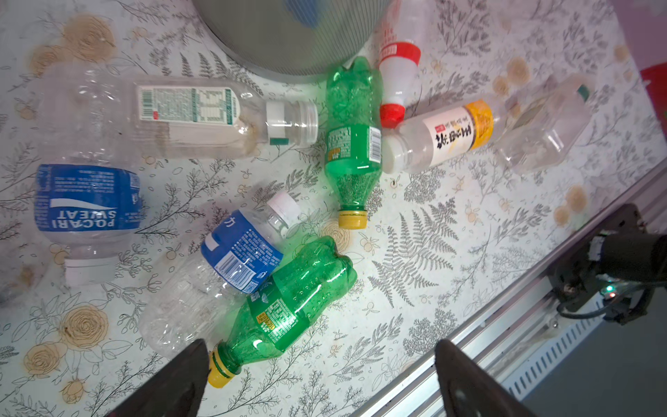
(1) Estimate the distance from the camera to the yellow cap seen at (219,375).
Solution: 20.7 cm.
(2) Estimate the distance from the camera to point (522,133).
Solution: 29.1 cm.
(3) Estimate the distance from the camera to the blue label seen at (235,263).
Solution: 19.4 cm.
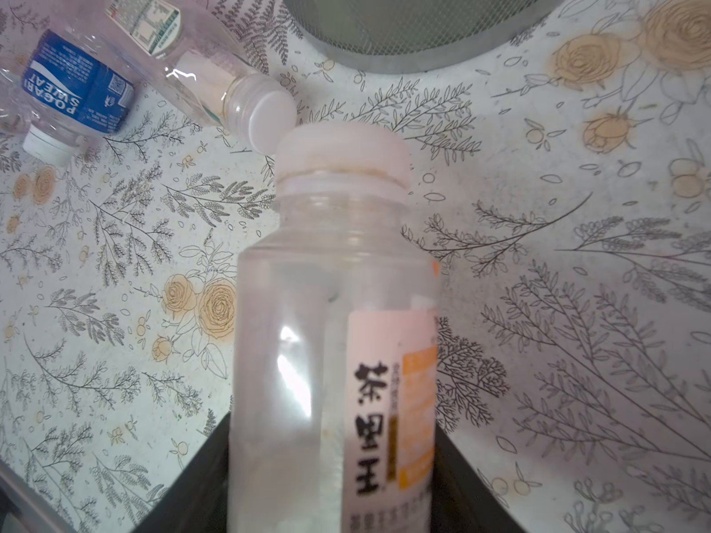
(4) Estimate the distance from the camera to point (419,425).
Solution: 6.8 cm.
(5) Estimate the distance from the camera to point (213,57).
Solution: 17.2 cm.
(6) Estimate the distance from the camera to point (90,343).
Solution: 23.0 cm.
